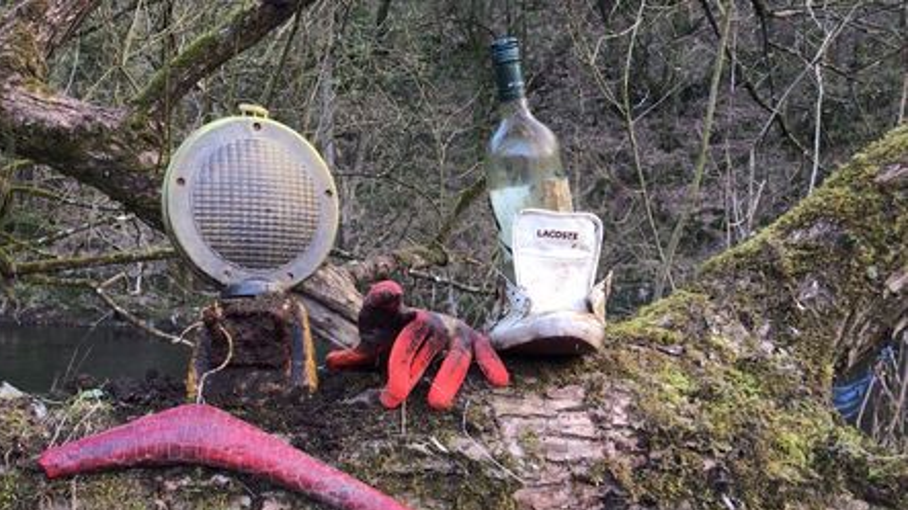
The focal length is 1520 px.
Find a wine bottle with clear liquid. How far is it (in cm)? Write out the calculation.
Position in the image: (519, 154)
Edge pixels: (511, 37), (513, 275)
Span in pixels = √((513 − 511)² + (275 − 37)²) = 238 px
Real span ≈ 28.4 cm
Distance = focal length × real span / span in pixels = 1520 × 28.4 / 238 = 181.4 cm
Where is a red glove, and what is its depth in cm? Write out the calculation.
Position in the image: (417, 349)
Edge pixels: (361, 330), (509, 377)
Span in pixels = √((509 − 361)² + (377 − 330)²) = 155 px
Real span ≈ 15.7 cm
Distance = focal length × real span / span in pixels = 1520 × 15.7 / 155 = 154.0 cm
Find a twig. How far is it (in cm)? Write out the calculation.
Position in the image: (484, 447)
Edge pixels: (460, 418), (521, 482)
Span in pixels = √((521 − 460)² + (482 − 418)²) = 88 px
Real span ≈ 8.8 cm
Distance = focal length × real span / span in pixels = 1520 × 8.8 / 88 = 152.0 cm
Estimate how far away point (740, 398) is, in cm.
161.7
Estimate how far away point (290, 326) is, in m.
1.552
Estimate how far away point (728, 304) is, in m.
1.740
